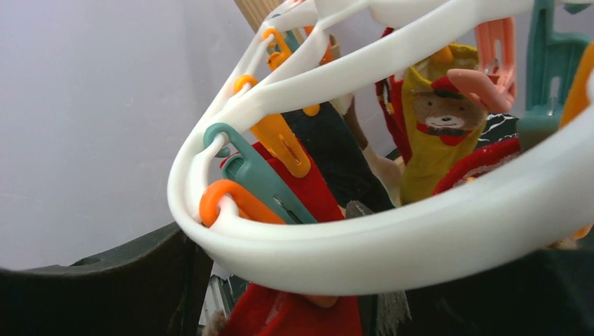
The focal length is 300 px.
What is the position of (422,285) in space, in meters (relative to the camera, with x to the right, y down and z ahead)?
(0.025, 0.023, 0.061)

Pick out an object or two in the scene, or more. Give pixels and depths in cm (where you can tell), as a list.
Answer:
- mustard bear sock (438, 134)
- red sock (294, 315): 11.4 cm
- ring (392, 238)

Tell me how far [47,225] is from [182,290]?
54.4 centimetres

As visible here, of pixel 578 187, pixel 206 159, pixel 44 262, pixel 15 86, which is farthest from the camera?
pixel 44 262

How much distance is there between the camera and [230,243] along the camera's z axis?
0.254ft

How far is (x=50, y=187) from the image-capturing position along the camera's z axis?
0.465 meters

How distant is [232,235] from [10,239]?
60.7 cm

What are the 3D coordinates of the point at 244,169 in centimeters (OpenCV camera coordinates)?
(-2.1, -0.1, 12.0)

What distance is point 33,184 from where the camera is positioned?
17.86 inches

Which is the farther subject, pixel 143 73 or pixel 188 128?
pixel 188 128

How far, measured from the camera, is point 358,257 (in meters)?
0.063

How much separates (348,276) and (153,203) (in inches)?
21.92

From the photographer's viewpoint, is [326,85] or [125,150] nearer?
[326,85]

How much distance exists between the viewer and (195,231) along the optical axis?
8.5 cm

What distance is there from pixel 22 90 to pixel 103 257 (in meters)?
0.457

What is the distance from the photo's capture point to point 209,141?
119 millimetres

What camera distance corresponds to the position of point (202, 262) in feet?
0.371

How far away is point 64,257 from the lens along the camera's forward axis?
53.3 cm
